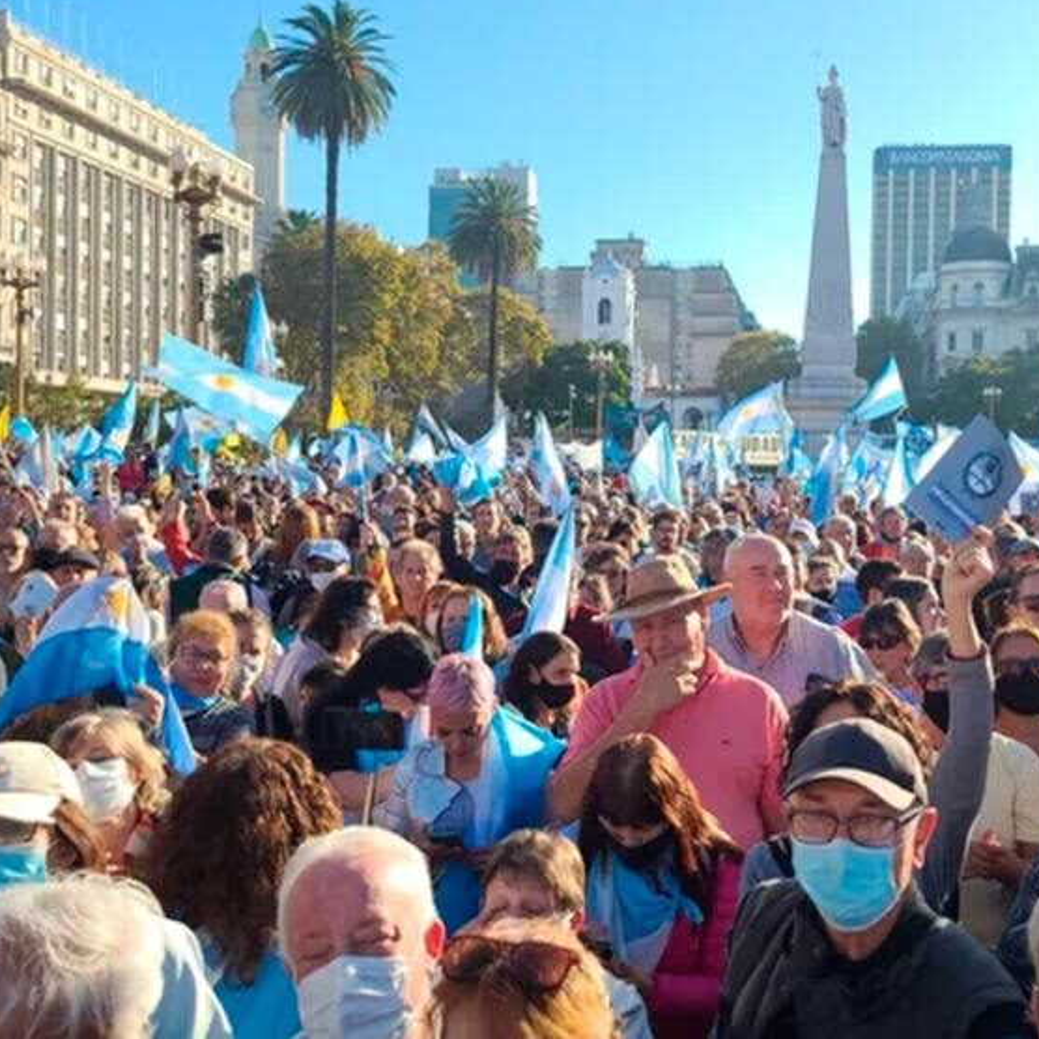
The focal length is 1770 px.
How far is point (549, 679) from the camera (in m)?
6.031
